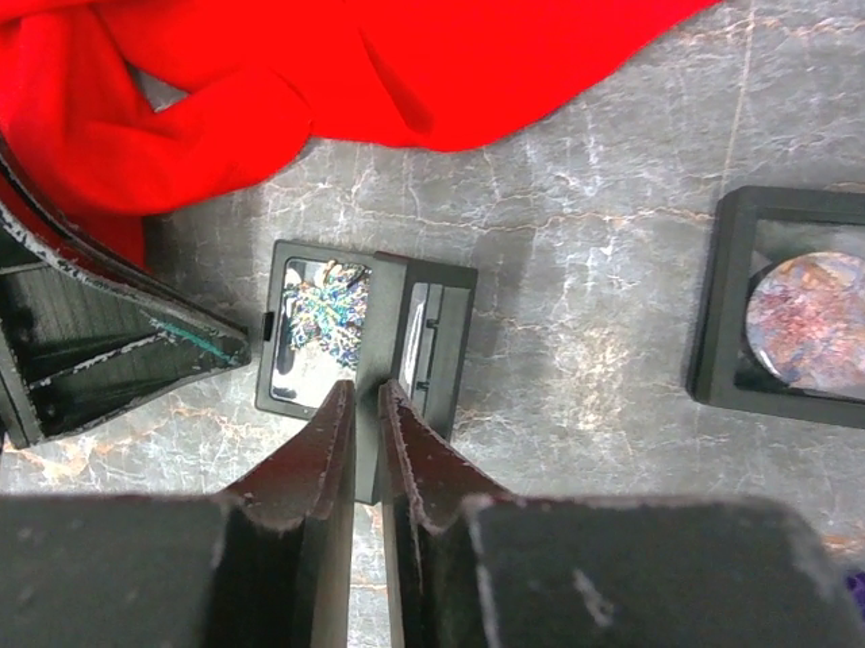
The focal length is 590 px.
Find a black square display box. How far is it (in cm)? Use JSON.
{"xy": [779, 223], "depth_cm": 19.0}
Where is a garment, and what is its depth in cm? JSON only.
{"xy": [398, 73], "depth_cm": 21.3}
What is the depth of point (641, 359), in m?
0.207
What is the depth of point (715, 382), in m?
0.178
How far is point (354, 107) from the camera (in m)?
0.211
